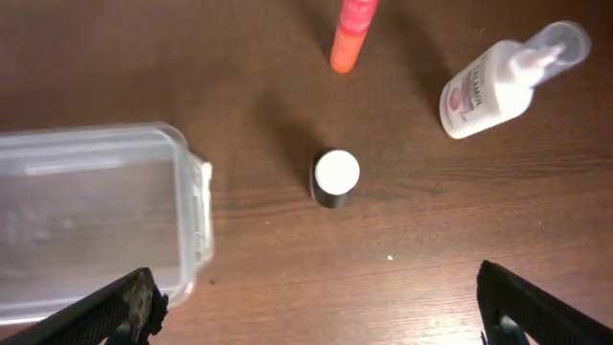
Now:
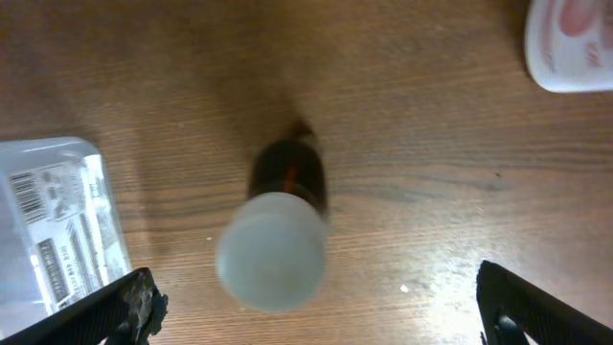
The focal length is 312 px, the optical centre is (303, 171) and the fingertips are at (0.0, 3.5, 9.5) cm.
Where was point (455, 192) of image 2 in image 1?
[414, 194]
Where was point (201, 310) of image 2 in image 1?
[255, 276]
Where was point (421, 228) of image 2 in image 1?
[397, 216]
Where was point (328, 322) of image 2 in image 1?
[342, 284]
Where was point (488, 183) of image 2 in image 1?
[431, 189]
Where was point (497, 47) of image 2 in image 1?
[426, 116]
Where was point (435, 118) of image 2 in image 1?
[399, 152]
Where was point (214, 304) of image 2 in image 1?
[264, 272]
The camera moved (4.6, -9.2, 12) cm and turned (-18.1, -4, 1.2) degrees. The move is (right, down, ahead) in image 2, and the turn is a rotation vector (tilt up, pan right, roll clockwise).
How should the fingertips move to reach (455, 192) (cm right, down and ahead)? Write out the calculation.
In image 1: (414, 194)
Lens distortion: small
With the camera's turn undone = (414, 194) rotated by (18.1, 4, -1.2) degrees = (442, 90)
Disparity in y = 90 - 192 = -102 px
Pixels from centre = 90 - 171 = -81 px
Depth = (focal length · move down - pixels from centre · move ahead) / disparity = (312 · (-9.2) - (-81) · 12) / (-102) = (-2870.4 - (-972)) / (-102) = -1898.4 / (-102) = 18.6 cm
Right of the camera = (x - centre x) · depth / focal length = (455 - 303) · 18.6 / 312 = 9.1 cm
Down from the camera = (y - centre y) · depth / focal length = (192 - 171) · 18.6 / 312 = 1.3 cm
From the fingertips = (right, down, depth) - fingertips = (9.1, 1.3, 18.6) - (0.0, 3.5, 9.5) = (9.1, -2.2, 9.1) cm
Would the fingertips close on that exact spot? no
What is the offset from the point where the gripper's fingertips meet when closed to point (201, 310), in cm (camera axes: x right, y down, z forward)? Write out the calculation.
In image 1: (255, 276)
Lens distortion: small
With the camera's turn undone = (255, 276) rotated by (18.1, 4, -1.2) degrees = (280, 174)
Disparity in y = 174 - 310 = -136 px
Pixels from centre = 174 - 171 = 3 px
Depth = (focal length · move down - pixels from centre · move ahead) / disparity = (312 · (-9.2) - 3 · 12) / (-136) = (-2870.4 - 36) / (-136) = -2906.4 / (-136) = 21.4 cm
Right of the camera = (x - centre x) · depth / focal length = (201 - 303) · 21.4 / 312 = -7.0 cm
Down from the camera = (y - centre y) · depth / focal length = (310 - 171) · 21.4 / 312 = 9.5 cm
From the fingertips = (right, down, depth) - fingertips = (-7.0, 9.5, 21.4) - (0.0, 3.5, 9.5) = (-7.0, 6.0, 11.9) cm
Would the fingertips close on that exact spot? no
